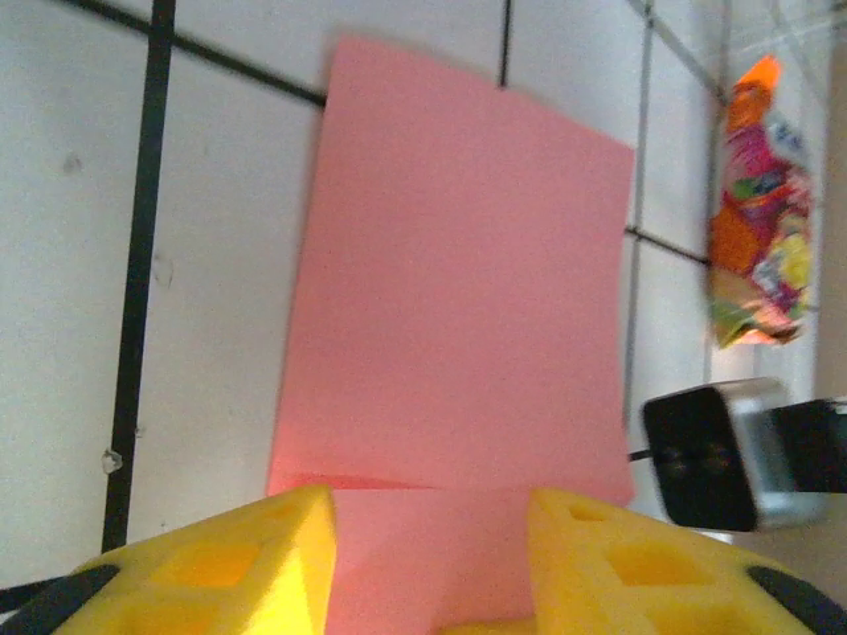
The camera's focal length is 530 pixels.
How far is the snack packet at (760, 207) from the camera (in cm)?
28.3
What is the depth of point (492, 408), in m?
0.17
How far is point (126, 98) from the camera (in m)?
0.09
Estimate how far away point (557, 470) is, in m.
0.19
